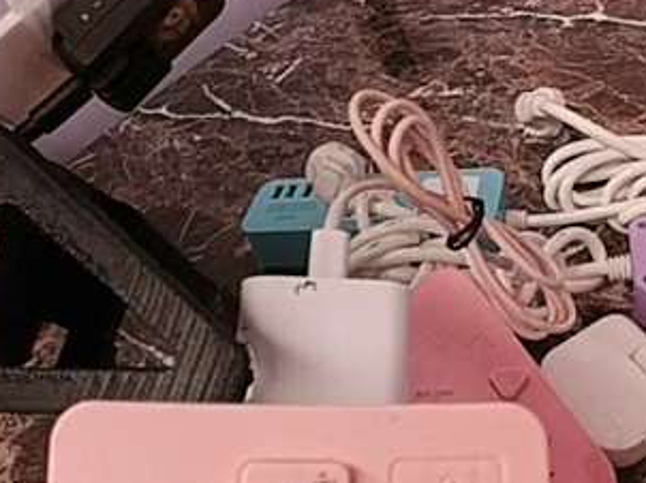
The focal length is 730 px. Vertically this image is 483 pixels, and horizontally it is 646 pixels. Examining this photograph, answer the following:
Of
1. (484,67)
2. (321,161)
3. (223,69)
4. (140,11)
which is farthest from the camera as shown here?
(223,69)

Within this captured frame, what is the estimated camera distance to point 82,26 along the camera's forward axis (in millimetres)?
187

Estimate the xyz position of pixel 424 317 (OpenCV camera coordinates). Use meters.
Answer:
(0.046, 0.034, 0.326)

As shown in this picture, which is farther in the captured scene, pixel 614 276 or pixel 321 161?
pixel 321 161

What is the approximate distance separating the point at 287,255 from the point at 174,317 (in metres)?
0.278

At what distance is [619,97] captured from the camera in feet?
1.552

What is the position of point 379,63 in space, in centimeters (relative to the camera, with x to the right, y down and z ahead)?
(4.8, -15.1, 60.8)

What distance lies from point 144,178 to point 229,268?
171 mm

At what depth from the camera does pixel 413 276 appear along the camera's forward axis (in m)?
0.361

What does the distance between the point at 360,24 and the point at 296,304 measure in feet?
1.829

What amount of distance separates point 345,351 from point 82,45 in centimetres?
10.8

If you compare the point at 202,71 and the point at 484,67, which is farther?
the point at 202,71

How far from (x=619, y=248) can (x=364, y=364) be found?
26.2cm

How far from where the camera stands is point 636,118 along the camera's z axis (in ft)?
1.472

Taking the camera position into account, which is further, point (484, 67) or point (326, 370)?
point (484, 67)

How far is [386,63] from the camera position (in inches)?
23.94

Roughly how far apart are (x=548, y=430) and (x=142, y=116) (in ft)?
1.748

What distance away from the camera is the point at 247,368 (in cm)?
16.2

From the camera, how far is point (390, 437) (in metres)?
0.079

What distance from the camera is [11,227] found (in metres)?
0.158

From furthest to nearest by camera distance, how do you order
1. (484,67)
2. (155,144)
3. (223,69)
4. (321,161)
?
1. (223,69)
2. (155,144)
3. (484,67)
4. (321,161)

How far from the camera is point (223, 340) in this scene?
0.525ft

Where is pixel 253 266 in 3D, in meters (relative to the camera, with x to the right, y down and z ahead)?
(-0.044, 0.016, 0.465)
